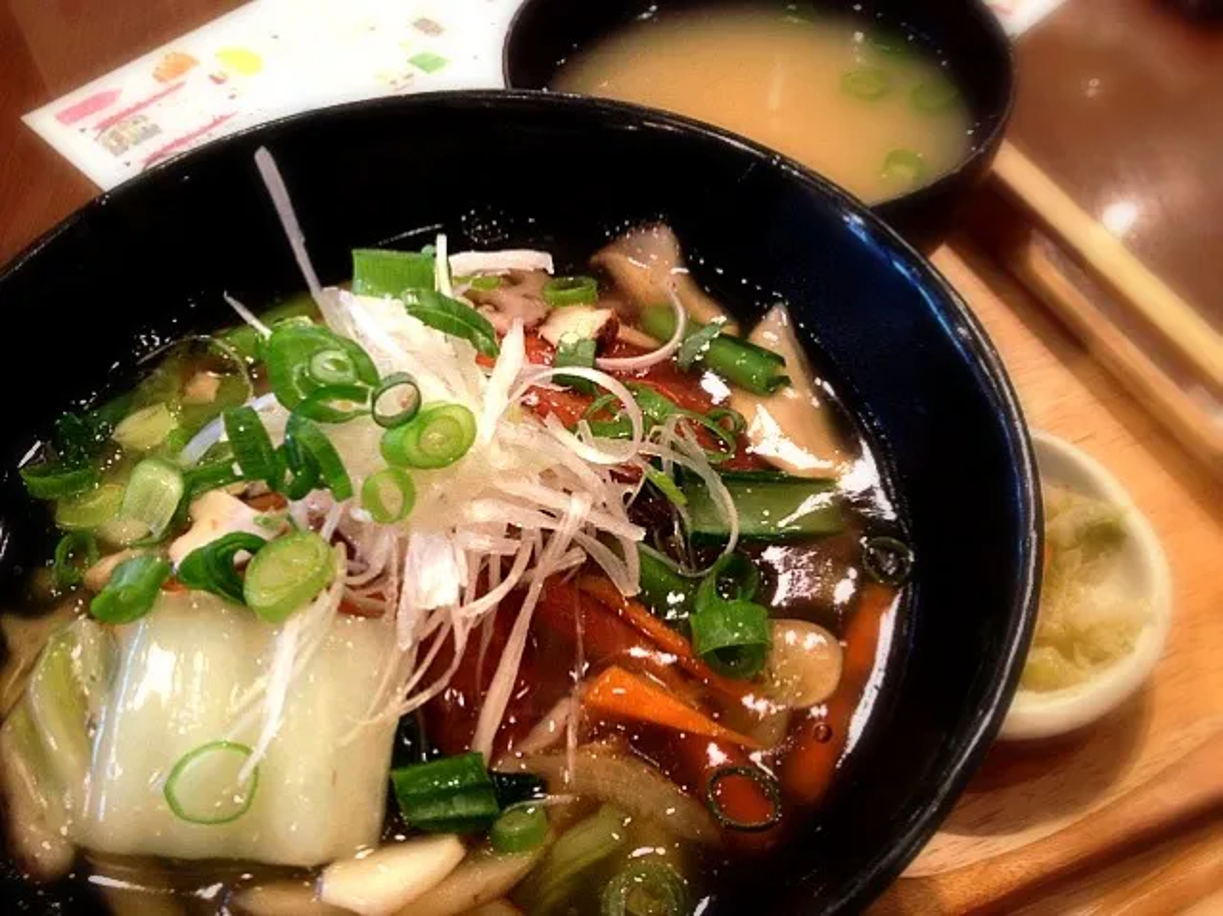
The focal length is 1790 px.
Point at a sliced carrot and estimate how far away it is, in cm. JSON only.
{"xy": [840, 706], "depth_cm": 31.2}
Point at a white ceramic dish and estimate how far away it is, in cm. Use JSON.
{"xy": [1133, 581], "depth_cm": 35.8}
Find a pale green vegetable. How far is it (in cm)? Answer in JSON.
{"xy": [207, 708], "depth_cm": 28.1}
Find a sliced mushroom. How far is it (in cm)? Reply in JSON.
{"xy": [790, 409], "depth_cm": 34.6}
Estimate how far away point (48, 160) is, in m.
0.469
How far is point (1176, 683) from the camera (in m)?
0.359
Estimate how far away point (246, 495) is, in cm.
31.0
